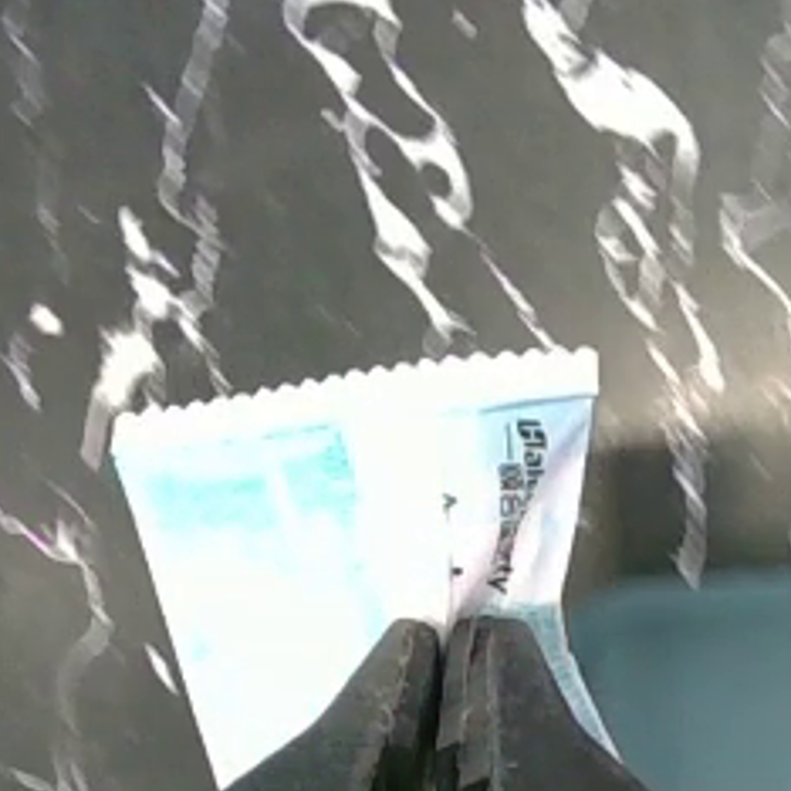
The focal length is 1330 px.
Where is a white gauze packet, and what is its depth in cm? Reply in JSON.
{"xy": [326, 512], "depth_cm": 15.2}
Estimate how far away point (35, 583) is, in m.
0.346
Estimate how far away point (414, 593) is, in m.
0.154
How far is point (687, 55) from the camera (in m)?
0.307
